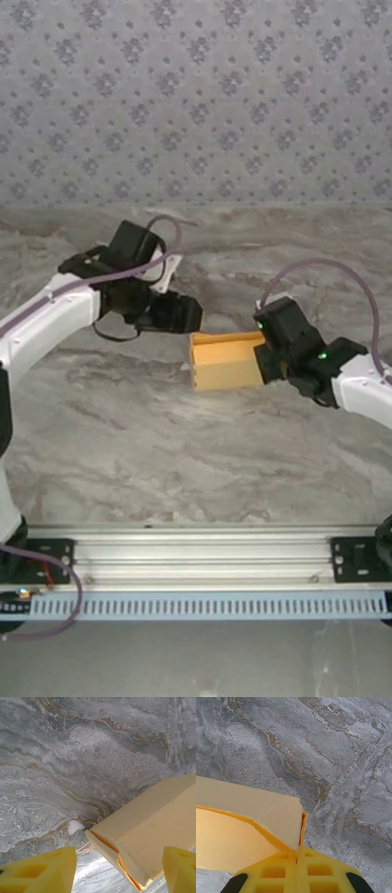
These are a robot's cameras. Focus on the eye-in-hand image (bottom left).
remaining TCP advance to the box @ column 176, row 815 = 5.3 centimetres
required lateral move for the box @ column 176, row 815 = right
